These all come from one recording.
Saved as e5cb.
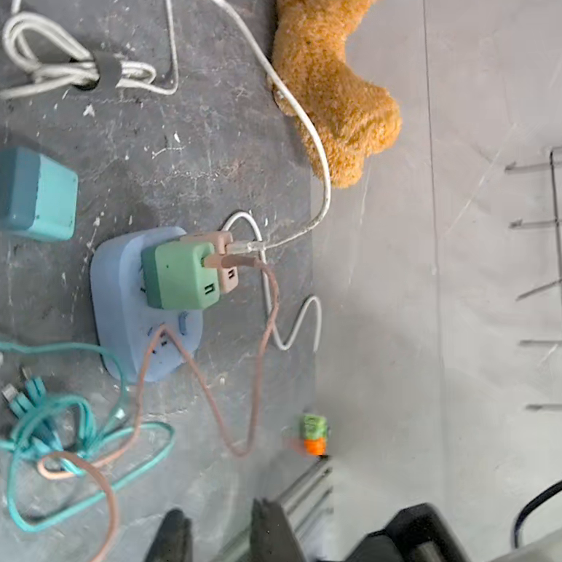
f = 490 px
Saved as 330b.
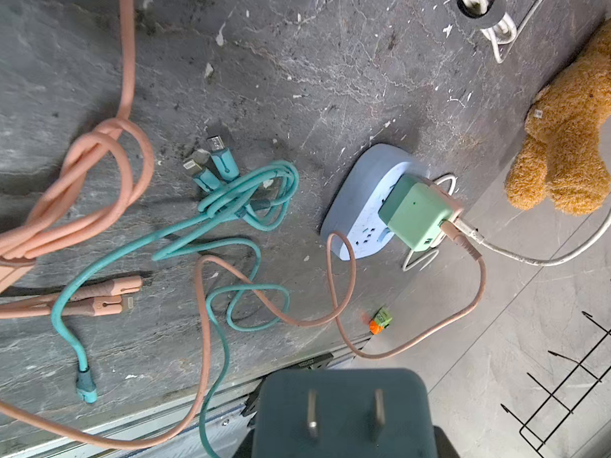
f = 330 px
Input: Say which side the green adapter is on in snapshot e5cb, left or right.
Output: Left
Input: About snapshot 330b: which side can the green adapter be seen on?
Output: Right
